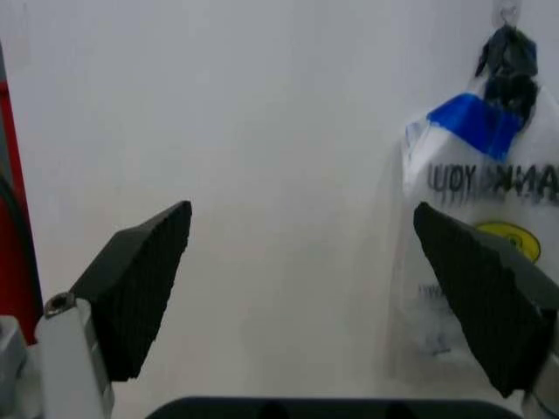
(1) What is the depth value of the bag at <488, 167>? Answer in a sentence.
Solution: The camera sees the bag at <488, 167> at a depth of 17.3 in.
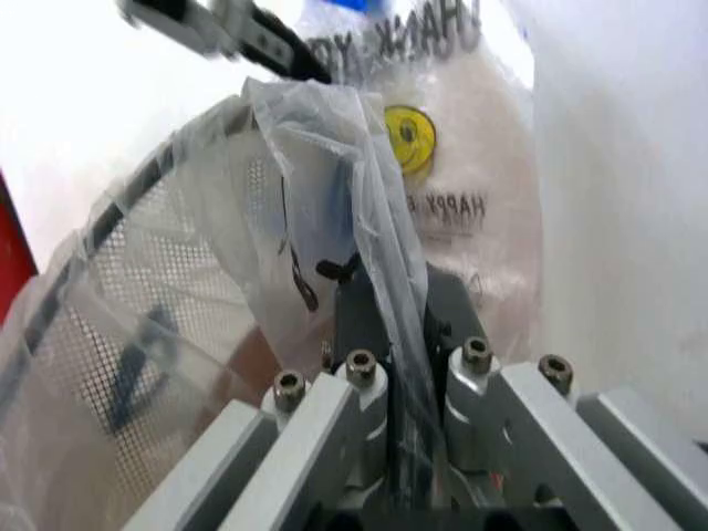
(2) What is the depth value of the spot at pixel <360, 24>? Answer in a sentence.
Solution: The camera sees the spot at pixel <360, 24> at a depth of 15.9 in.
